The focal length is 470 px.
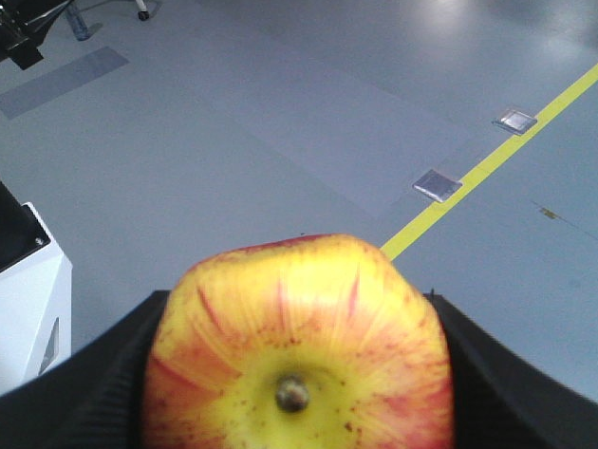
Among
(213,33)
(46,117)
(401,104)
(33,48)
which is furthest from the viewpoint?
(213,33)

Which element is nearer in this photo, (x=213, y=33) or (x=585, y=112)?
(x=585, y=112)

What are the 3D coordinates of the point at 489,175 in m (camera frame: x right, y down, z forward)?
(0.637, -0.166, 1.572)

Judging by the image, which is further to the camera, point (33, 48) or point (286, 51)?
point (286, 51)

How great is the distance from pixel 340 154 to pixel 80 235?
937 millimetres

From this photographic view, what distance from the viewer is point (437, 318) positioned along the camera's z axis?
10.1 centimetres

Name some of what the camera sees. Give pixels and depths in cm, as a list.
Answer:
- apple (296, 348): 9.0 cm

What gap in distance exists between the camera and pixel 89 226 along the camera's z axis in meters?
1.598

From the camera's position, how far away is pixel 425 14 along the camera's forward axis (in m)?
2.333

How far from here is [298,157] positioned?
172.6cm

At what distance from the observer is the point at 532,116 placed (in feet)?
5.717

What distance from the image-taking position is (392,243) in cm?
142.9

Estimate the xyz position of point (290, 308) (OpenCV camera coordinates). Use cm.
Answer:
(-0.2, 1.6, 9.1)

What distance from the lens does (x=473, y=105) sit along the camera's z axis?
1.820 meters

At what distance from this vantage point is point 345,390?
0.295ft

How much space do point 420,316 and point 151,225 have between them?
1562 millimetres

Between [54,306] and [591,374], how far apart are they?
115.5 cm

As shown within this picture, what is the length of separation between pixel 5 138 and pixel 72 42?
801 millimetres
